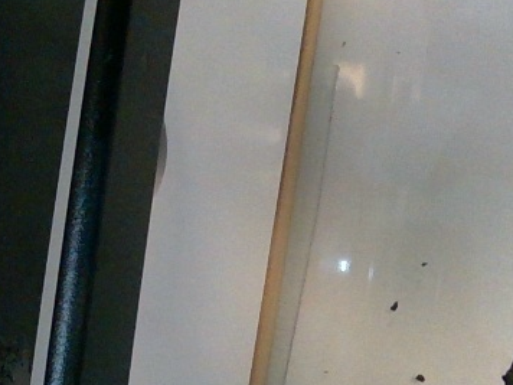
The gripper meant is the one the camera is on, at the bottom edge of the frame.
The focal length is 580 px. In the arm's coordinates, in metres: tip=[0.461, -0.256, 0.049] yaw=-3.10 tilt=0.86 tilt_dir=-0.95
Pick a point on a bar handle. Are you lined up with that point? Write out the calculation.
Bar handle: pixel (77, 225)
Going straight down, the gripper lands at: (424, 356)
Gap right in the image ≈ -0.011 m
Gap up in the image ≈ 0.019 m
Image right, in the arm's axes = (cos(yaw), sin(yaw)) = (cos(-3.10), sin(-3.10)) = (-0.999, -0.042)
Image up, in the arm's axes = (-sin(yaw), cos(yaw)) = (0.042, -0.999)
Move = gap right · image right + gap up · image up = -0.011 · (-0.999, -0.042) + 0.019 · (0.042, -0.999) = (0.012, -0.019) m
New position = tip + move = (0.461, -0.256) + (0.012, -0.019) = (0.473, -0.275) m
Length of the move = √(0.012² + (-0.019)²) = 0.022 m
Lined up (within 0.02 m)? 0.022 ≥ 0.02, so no
